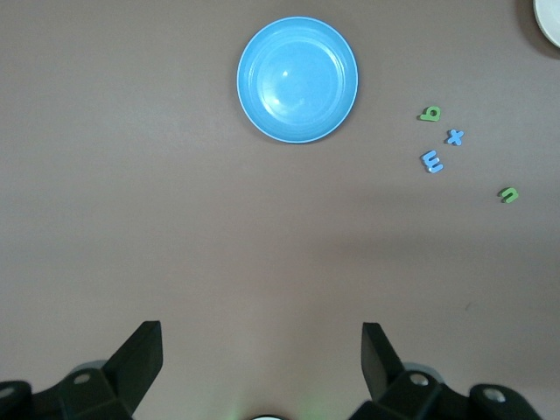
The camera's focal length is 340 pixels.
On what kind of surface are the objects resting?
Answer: A plain, greyish-beige flat surface
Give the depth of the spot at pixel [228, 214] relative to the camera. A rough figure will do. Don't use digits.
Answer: six hundred twenty-five millimetres
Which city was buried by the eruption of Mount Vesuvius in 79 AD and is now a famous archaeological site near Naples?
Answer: The city was Pompeii, although nearby Herculaneum was buried as well.
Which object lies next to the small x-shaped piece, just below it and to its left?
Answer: A small blue letter resembling an E lies next to it.
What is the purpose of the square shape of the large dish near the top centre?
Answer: The dish is round, not square.
